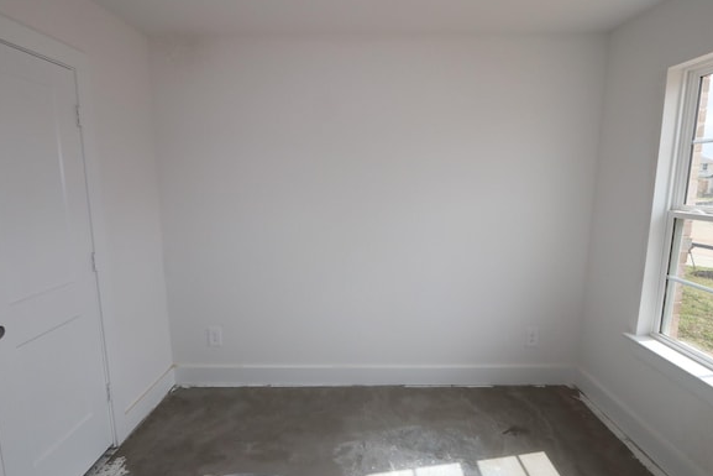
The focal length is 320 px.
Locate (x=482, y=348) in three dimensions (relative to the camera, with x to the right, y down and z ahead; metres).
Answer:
(0.95, 0.82, 2.39)

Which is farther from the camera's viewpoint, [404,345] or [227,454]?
[404,345]

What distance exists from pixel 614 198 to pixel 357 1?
1.99 m

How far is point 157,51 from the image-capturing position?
2.14 metres

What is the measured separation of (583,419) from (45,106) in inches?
135

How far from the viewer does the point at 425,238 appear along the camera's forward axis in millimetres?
2271

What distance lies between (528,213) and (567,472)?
152 centimetres

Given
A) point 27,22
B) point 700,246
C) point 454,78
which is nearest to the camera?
point 27,22

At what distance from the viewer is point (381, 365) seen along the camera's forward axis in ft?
7.98

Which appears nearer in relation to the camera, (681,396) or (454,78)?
(681,396)

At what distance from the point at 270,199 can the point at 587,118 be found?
2.27 m

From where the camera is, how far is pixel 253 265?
92.5 inches

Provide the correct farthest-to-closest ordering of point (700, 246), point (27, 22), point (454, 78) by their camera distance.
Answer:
point (454, 78) > point (700, 246) > point (27, 22)

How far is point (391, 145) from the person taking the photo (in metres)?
2.18

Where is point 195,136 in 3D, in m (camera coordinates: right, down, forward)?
(-1.12, -0.71, 2.21)

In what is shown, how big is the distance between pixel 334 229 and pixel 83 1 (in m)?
1.84

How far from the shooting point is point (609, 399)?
2.05 metres

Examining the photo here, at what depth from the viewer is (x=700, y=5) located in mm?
1463

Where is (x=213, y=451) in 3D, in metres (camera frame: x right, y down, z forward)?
(-0.82, 1.22, 1.86)

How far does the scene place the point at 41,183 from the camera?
4.72 ft

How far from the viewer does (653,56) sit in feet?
5.61

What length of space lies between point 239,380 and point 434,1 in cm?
282

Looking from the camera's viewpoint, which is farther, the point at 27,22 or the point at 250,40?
the point at 250,40
